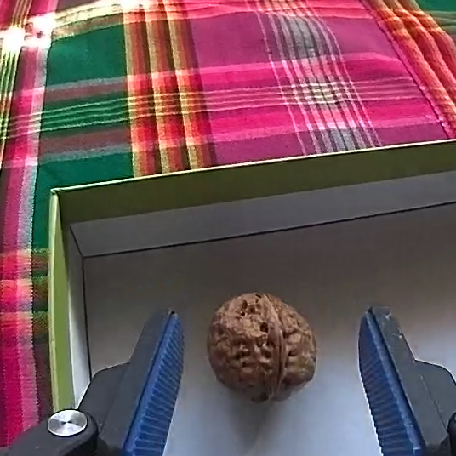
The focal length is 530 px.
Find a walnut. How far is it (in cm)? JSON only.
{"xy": [261, 344], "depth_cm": 12.4}
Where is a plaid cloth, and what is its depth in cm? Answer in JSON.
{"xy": [361, 14], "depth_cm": 25.7}
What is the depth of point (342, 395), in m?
0.140
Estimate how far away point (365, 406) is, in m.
0.139
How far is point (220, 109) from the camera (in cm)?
20.3
